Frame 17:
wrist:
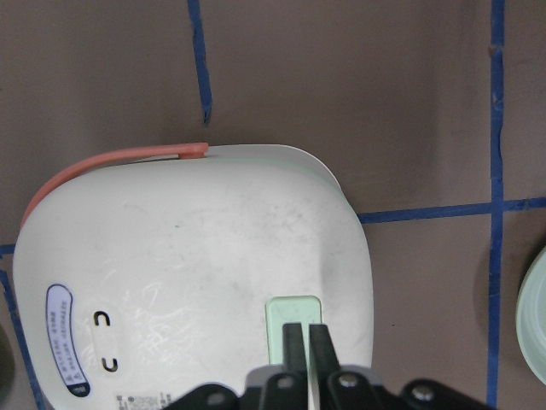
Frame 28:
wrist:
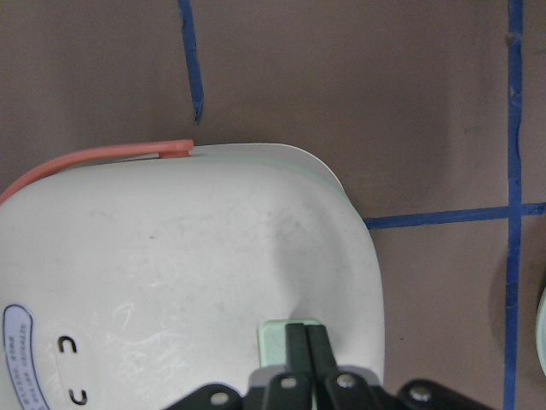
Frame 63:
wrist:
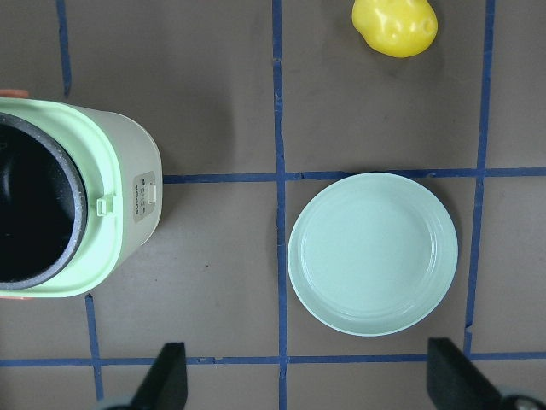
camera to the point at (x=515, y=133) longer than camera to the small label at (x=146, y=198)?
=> yep
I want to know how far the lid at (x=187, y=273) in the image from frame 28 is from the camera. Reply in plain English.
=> Along the camera's viewing axis, the lid at (x=187, y=273) in the image from frame 28 is 6.0 inches out.
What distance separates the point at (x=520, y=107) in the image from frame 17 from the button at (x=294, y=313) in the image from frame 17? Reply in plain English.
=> A string stretched from the point at (x=520, y=107) in the image from frame 17 to the button at (x=294, y=313) in the image from frame 17 would measure 10.6 inches.
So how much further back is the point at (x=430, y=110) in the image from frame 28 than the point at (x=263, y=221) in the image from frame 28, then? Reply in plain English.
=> The depth of the point at (x=430, y=110) in the image from frame 28 minus the depth of the point at (x=263, y=221) in the image from frame 28 comes out to 6.2 inches.
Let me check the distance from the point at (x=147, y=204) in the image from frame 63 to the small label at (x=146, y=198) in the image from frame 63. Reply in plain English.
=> Straight-line distance, the point at (x=147, y=204) in the image from frame 63 to the small label at (x=146, y=198) in the image from frame 63: 0.3 inches.
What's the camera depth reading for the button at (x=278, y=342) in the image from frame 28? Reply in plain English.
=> From the lens, the button at (x=278, y=342) in the image from frame 28 is about 6.0 inches away.
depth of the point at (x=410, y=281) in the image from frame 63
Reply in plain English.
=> The point at (x=410, y=281) in the image from frame 63 has a depth from the camera of 19.0 inches.
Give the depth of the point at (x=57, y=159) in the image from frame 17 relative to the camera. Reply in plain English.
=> The depth at the point at (x=57, y=159) in the image from frame 17 is 14.6 inches.
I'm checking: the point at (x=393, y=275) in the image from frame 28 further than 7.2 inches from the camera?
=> yep
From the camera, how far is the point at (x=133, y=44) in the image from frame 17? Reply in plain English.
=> The range from the camera to the point at (x=133, y=44) in the image from frame 17 is 13.3 inches.
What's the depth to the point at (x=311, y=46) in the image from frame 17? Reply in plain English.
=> Looking through the camera, the point at (x=311, y=46) in the image from frame 17 is about 12.8 inches away.
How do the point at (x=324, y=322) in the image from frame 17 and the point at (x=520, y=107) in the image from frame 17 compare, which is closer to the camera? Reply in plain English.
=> Between the point at (x=324, y=322) in the image from frame 17 and the point at (x=520, y=107) in the image from frame 17, the one more in the foreground is the point at (x=324, y=322) in the image from frame 17.
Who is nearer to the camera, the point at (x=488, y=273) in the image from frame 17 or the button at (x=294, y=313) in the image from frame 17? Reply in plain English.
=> Comparing the point at (x=488, y=273) in the image from frame 17 with the button at (x=294, y=313) in the image from frame 17, the nearer to the camera is the button at (x=294, y=313) in the image from frame 17.
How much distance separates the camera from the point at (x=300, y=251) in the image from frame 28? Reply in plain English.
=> Relative to the camera, the point at (x=300, y=251) in the image from frame 28 sits at a depth of 5.8 inches.
